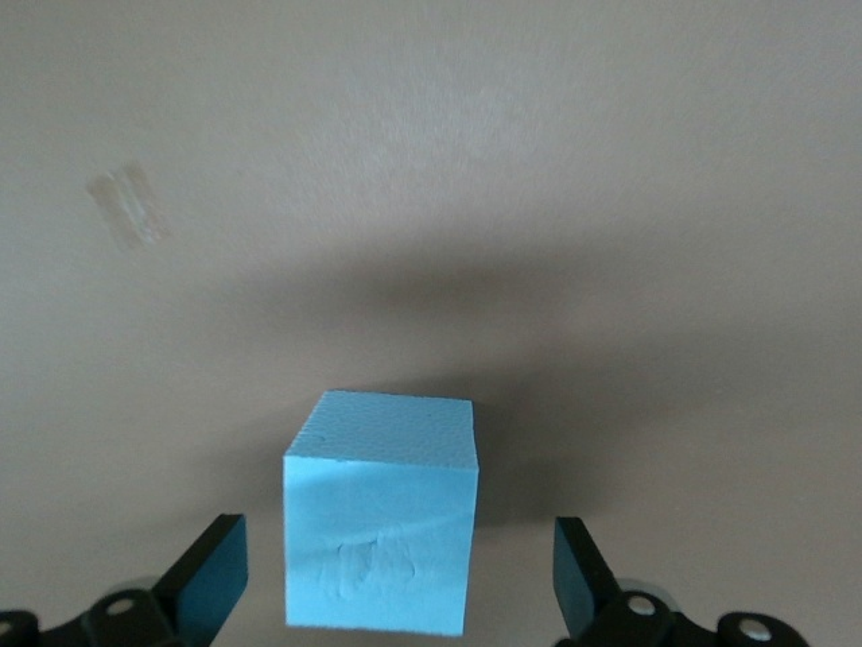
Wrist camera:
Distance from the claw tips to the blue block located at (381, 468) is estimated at 3.0 cm.
